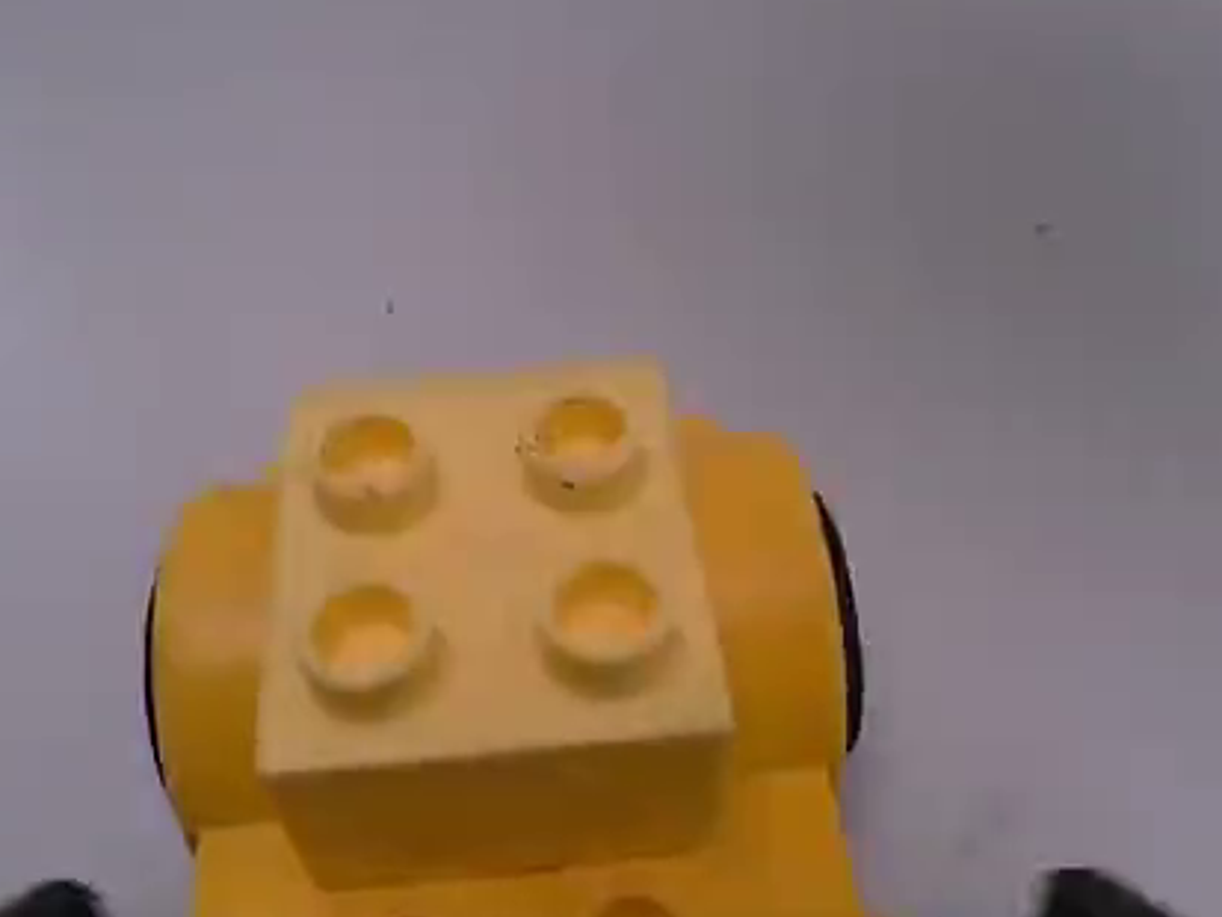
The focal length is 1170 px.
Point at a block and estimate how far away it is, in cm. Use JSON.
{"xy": [492, 687], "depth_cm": 7.7}
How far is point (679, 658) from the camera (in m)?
0.078
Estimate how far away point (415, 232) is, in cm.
17.7
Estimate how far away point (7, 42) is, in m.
0.222
